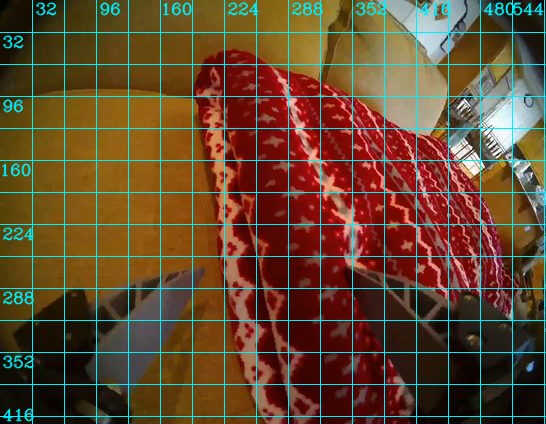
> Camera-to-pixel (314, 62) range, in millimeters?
377 mm from the camera.
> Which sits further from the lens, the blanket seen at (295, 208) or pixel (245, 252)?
pixel (245, 252)
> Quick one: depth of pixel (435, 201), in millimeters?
Pixel (435, 201) sits about 258 mm away.
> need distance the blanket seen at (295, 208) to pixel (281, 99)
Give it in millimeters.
Best guess: 88 mm.
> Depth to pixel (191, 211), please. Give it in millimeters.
162 mm or so.
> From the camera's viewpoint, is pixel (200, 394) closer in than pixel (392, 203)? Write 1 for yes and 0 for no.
1
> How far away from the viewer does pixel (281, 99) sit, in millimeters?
142 mm from the camera.
